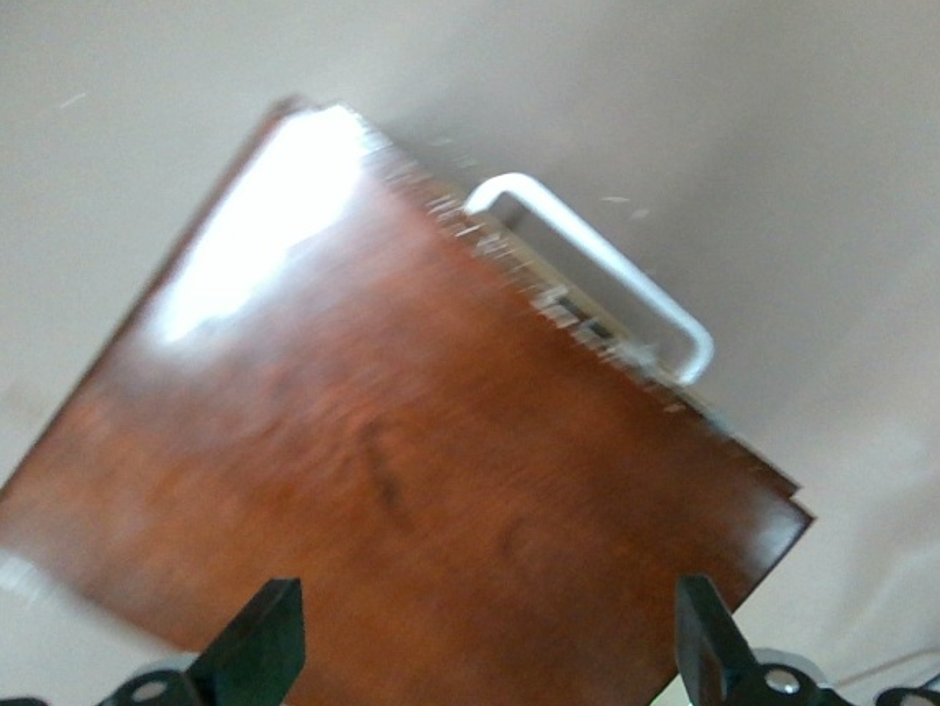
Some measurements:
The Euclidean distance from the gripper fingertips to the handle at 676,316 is 40.3 cm.
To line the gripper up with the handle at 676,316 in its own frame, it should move 13.3 cm right and 6.0 cm up.
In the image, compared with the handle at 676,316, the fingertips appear lower.
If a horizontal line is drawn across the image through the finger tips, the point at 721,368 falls above it.
